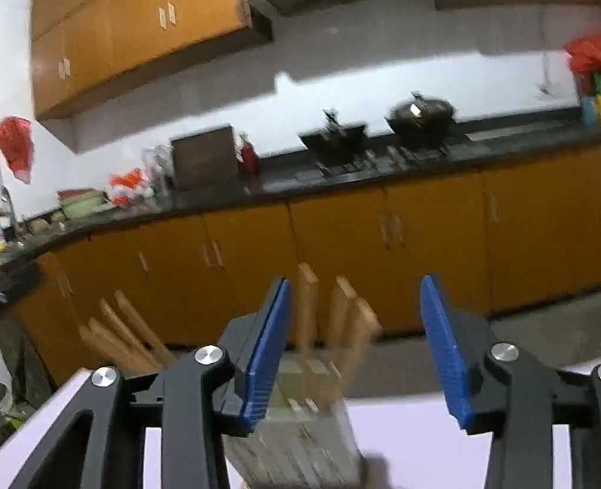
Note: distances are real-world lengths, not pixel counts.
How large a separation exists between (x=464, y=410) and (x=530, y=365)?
0.067 ft

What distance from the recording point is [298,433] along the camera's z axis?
0.289m

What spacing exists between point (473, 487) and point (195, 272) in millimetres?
1520

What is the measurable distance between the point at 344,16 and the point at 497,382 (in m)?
2.003

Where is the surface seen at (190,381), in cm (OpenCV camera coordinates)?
(-2.8, 3.5, 8.4)

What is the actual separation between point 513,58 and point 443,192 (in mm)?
1000

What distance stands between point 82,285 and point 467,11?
2.506 m

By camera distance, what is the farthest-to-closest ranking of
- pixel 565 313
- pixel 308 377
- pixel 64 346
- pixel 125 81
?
pixel 125 81 → pixel 64 346 → pixel 565 313 → pixel 308 377

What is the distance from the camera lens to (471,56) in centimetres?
156.6

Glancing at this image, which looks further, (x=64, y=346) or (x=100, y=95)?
(x=100, y=95)

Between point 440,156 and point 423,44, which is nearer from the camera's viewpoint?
point 440,156

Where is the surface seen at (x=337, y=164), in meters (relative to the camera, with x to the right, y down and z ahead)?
(0.161, -0.354, 1.587)

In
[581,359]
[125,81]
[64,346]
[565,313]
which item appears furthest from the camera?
[125,81]

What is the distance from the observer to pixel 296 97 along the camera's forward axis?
6.053 feet

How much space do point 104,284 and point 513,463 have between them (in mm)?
2125

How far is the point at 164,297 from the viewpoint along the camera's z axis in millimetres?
1749

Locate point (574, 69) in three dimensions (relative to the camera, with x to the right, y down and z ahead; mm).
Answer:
(1452, -905, 1367)

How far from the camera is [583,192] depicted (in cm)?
115.9

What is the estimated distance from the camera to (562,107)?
1518mm

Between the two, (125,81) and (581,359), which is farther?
(125,81)

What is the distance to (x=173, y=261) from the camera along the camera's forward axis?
5.436 feet

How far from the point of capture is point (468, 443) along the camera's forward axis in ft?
1.108

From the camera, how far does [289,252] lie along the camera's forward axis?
1.510 m
